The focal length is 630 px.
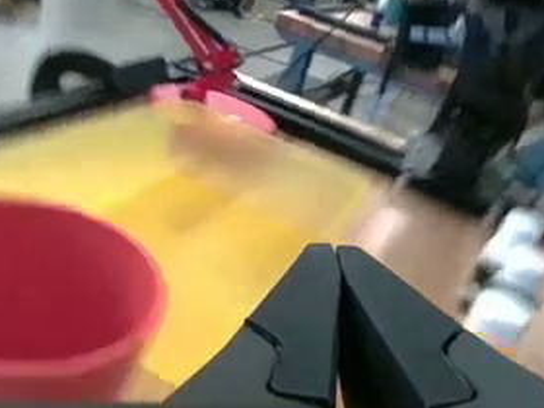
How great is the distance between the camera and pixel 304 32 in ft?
5.996

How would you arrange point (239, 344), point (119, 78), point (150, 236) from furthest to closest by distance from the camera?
1. point (119, 78)
2. point (150, 236)
3. point (239, 344)

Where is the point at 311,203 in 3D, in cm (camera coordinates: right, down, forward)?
(3.4, -0.1, 54.0)

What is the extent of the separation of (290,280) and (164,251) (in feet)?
1.181

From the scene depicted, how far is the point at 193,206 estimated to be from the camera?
509mm

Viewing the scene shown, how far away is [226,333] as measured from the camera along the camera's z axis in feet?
1.245

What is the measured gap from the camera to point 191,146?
56.7 centimetres

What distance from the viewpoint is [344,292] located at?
0.087 meters

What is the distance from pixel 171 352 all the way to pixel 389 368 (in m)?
0.297

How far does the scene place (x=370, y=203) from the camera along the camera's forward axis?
60.9 centimetres

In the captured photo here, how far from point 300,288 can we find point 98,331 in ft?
0.538

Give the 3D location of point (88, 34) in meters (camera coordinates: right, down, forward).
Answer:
(-1.157, -1.071, 3.912)

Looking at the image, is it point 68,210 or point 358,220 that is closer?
point 68,210

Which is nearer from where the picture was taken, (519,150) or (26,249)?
(26,249)

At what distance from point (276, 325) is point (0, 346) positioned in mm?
192

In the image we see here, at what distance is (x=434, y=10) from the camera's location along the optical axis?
56.1cm

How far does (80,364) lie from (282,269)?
0.302 metres

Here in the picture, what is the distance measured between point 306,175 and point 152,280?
1.123 feet

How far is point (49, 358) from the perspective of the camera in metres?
0.239

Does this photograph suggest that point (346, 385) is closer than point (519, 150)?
Yes

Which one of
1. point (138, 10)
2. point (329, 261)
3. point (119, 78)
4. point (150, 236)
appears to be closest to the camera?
point (329, 261)

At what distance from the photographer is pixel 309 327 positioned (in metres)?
0.075

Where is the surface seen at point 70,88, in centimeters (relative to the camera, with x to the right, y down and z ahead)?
(-21.0, -12.1, 65.1)
